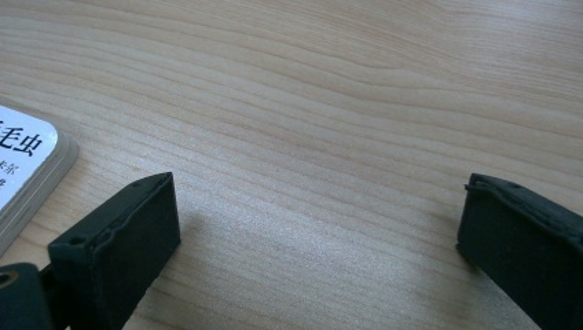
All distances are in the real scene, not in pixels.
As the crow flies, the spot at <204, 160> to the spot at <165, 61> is six centimetres.
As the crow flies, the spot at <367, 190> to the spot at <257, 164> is four centimetres.
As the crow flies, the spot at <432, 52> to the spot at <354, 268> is ten centimetres.
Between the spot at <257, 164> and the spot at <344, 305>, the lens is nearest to the spot at <344, 305>.
